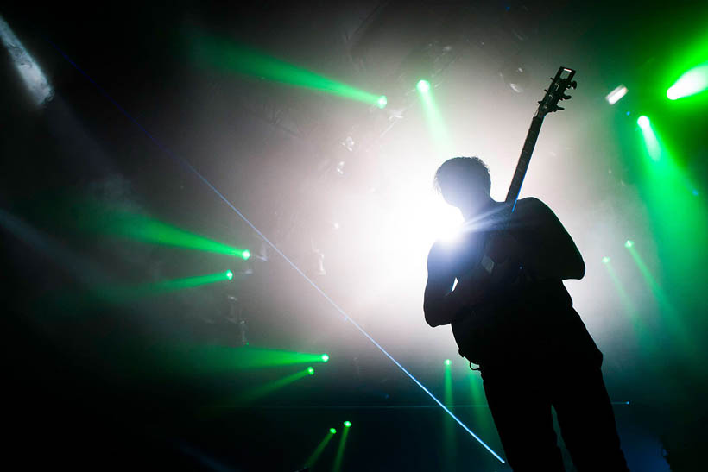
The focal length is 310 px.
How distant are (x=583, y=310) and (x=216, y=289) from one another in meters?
8.51

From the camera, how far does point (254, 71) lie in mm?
4656

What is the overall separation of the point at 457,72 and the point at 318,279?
4.84 metres

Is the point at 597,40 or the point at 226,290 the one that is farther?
the point at 226,290

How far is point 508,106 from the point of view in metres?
5.37

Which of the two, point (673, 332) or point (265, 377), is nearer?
point (673, 332)

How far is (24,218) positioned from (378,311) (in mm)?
6963

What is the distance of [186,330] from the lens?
6.77 meters

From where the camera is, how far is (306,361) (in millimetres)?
8852

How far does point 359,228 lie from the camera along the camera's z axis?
22.6ft

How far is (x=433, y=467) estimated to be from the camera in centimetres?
781

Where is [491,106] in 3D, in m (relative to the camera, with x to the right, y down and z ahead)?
(2.34, -2.20, 5.34)

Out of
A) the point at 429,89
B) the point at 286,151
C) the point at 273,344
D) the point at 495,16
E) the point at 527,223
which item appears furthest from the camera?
the point at 273,344

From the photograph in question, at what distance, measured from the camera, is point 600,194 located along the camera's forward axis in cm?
660

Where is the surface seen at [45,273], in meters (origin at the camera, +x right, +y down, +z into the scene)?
(-4.95, 0.61, 5.05)

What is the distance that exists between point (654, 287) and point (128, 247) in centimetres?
1020

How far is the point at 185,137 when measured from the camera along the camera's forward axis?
5.22 metres

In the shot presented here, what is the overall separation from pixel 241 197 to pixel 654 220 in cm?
808

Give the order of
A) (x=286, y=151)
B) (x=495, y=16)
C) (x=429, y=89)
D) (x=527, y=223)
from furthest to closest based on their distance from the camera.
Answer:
1. (x=286, y=151)
2. (x=429, y=89)
3. (x=495, y=16)
4. (x=527, y=223)

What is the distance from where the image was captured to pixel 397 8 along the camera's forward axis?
151 inches

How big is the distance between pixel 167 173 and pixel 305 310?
437cm

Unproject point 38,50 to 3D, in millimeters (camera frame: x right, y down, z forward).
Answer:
(-4086, -2404, 4074)

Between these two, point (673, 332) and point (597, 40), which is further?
point (673, 332)
